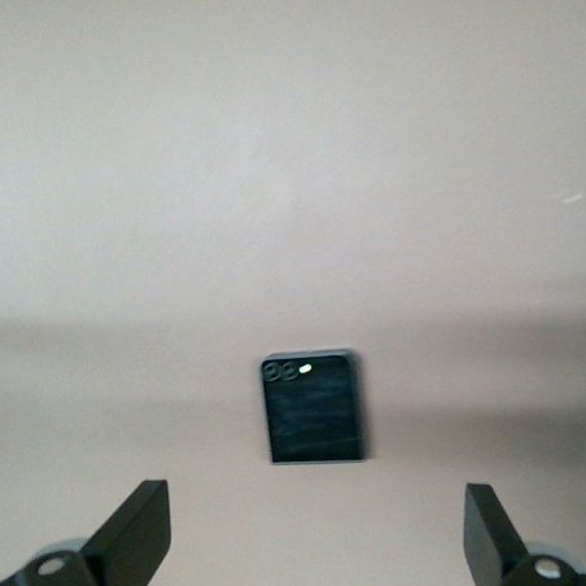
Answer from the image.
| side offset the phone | 1.8 centimeters to the left |
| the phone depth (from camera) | 37.8 centimeters |
